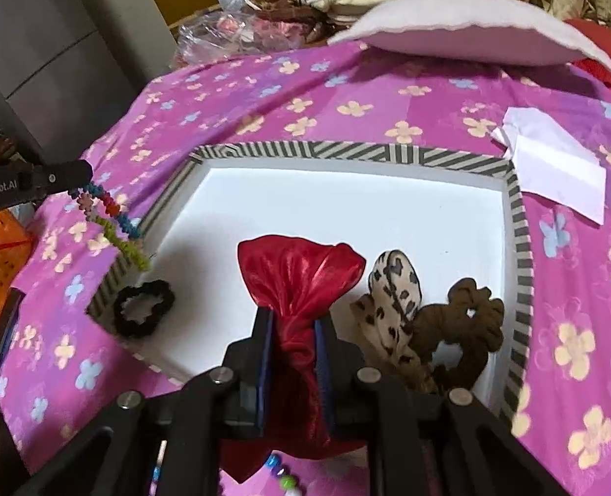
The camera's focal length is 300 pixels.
What's the camera depth reading for the surface at (38,308)? Tell me briefly.
12.0 inches.

Depth to the surface at (148,228), please. Tell me briefly.
Maybe 11.1 inches.

What distance separates the surface at (495,194) from the surface at (457,64)? Tell me briefly.
11.6 inches

need distance the surface at (38,308) to the surface at (148,228)
Tell me briefly.
I'd say 10.1 inches.

Say the depth of the surface at (289,413). Tell me briefly.
I'd estimate 4.1 inches.

Between the surface at (219,11) and the surface at (494,86), what's closest to the camera? Tell me briefly.
The surface at (494,86), by the look of it.

The surface at (495,194) closer than the surface at (457,64)?
yes

